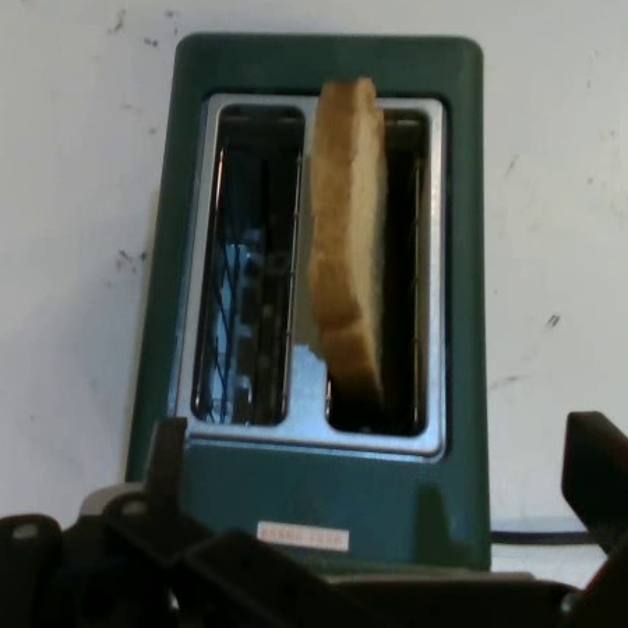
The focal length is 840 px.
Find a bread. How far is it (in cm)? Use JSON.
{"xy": [349, 175], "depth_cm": 26.8}
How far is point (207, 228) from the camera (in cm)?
32.9
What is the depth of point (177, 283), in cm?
32.0
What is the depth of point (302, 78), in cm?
33.8
